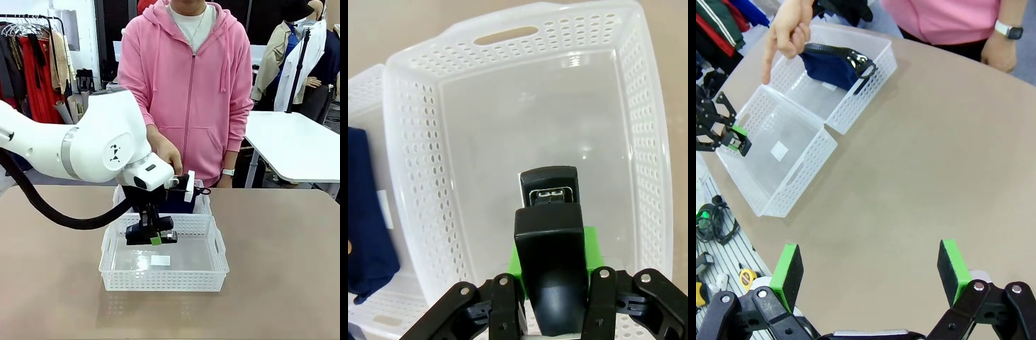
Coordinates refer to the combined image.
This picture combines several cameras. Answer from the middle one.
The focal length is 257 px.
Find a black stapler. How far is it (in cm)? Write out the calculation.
Pixel: (549, 234)
Endpoints: (518, 254), (585, 247)
Size in pixels = √((585 - 518)² + (254 - 247)²) = 67 px
True size ≈ 2.6 cm
Distance = focal length · true size / size in pixels = 257 · 2.6 / 67 = 10.0 cm
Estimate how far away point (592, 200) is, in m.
0.25
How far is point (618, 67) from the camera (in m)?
0.22
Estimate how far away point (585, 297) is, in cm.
10.6
